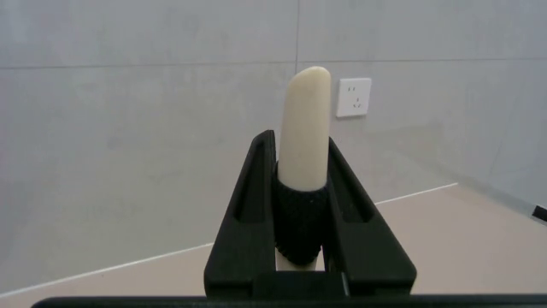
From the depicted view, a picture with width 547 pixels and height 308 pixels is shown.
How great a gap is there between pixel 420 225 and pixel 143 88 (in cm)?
75.4

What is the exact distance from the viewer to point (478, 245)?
69.3 cm

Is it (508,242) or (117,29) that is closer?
(117,29)

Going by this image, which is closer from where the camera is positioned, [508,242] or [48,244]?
[48,244]

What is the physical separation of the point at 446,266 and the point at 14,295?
2.825 ft

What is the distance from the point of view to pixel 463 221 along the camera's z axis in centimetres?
79.3

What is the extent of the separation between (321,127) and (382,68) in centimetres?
68.5

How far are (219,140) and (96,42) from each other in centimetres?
26.2

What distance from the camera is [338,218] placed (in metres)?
0.078

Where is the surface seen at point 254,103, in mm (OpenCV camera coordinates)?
(-38, -112, 580)

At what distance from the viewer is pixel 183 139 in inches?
21.40

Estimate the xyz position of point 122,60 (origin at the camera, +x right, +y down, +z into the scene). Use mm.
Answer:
(-246, -158, 456)

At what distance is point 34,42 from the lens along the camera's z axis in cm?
40.3

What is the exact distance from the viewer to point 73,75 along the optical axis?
1.429 ft

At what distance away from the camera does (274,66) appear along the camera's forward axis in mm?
570

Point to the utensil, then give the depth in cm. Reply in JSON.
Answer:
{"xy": [305, 120], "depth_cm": 8.1}

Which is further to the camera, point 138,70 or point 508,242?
point 508,242

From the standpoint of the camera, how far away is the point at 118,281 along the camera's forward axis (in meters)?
0.540
